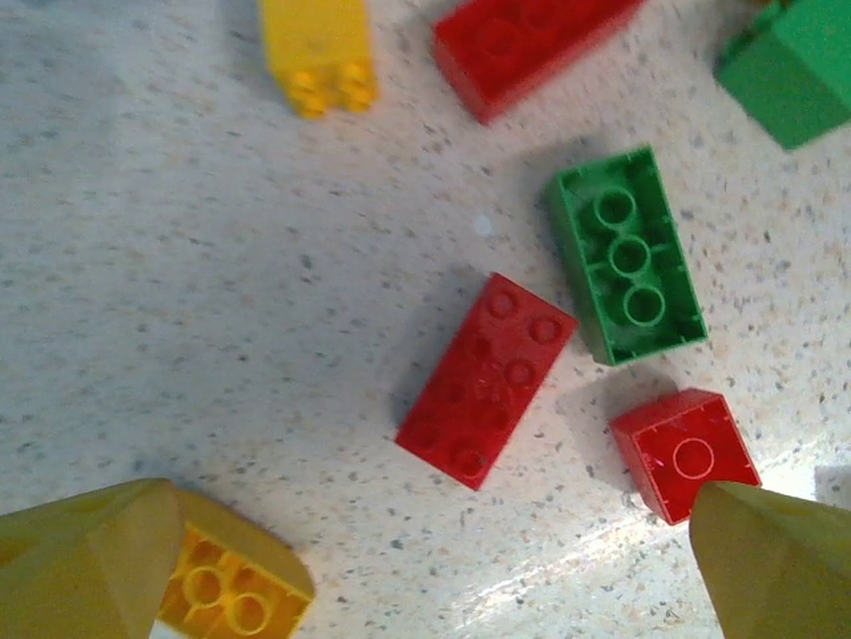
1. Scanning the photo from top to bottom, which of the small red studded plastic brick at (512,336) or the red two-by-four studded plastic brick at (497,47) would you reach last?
the small red studded plastic brick
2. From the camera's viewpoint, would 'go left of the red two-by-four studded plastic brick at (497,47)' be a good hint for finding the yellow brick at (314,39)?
yes
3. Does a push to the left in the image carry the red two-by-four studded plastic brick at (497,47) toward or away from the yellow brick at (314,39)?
toward
